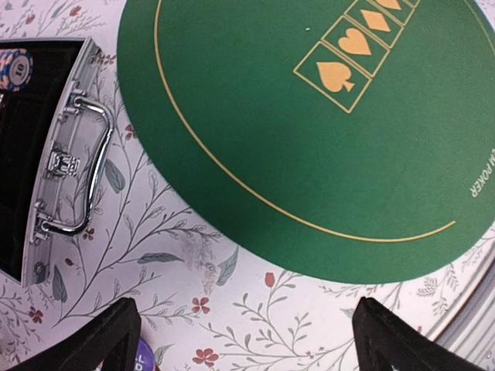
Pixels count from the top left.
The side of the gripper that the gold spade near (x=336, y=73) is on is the right.
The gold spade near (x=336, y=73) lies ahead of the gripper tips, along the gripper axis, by 0.152 meters.
